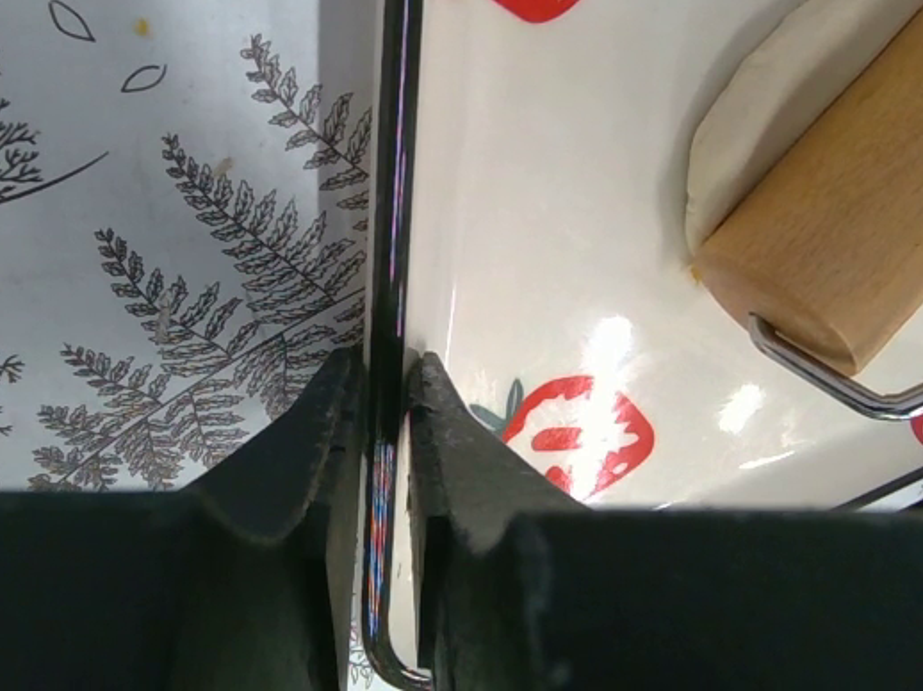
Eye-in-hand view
Measured against the claw, the dough @ [831, 36] lies right.
To be in line with the wooden roller @ [920, 155], the fingertips should slide 4.2 inches right.
